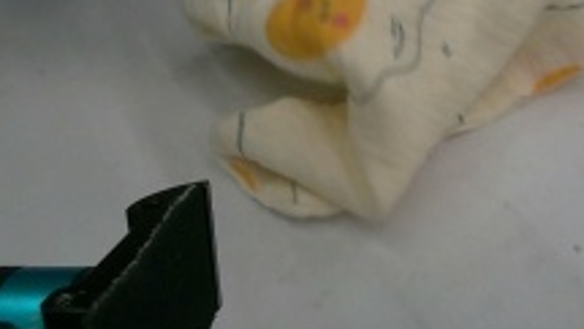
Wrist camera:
For my depth test, please say which of the spot at <175, 17> and the spot at <566, 172> is the farther object.
The spot at <175, 17>
For my depth test, please say which of the spot at <14, 20> and the spot at <427, 229> is the farther object.
The spot at <14, 20>
For my depth test, please say which of the spot at <153, 164> and the spot at <368, 17> is the farther object.
The spot at <153, 164>
What's the depth to the spot at <357, 324> in mm?
About 170 millimeters
Find the real distance, not the image one, between the spot at <368, 17> and the spot at <427, 229>. I need it in mm.
About 72 millimeters
What's the spatial distance between the spot at <153, 164> and the spot at <566, 172> in mm?
About 151 millimeters
Distance from the spot at <14, 20> to the spot at <175, 17> in mm?
About 86 millimeters
